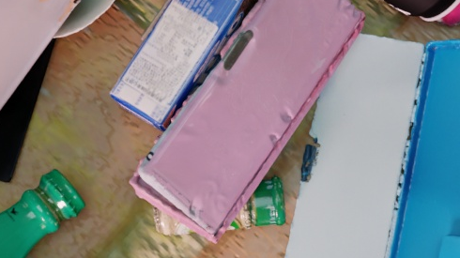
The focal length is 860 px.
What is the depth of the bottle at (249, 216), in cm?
72.5
